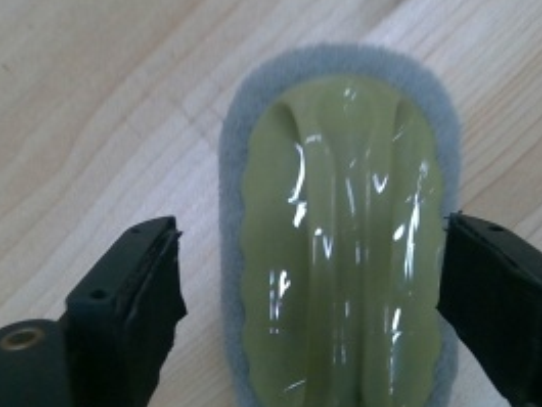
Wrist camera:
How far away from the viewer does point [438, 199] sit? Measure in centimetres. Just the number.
13.9
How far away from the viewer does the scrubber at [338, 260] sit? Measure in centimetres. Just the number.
12.8
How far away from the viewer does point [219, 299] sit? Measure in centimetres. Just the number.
16.9
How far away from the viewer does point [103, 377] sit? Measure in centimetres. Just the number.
7.0
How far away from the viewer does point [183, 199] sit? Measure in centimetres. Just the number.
17.0
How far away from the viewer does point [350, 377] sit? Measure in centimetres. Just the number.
12.8
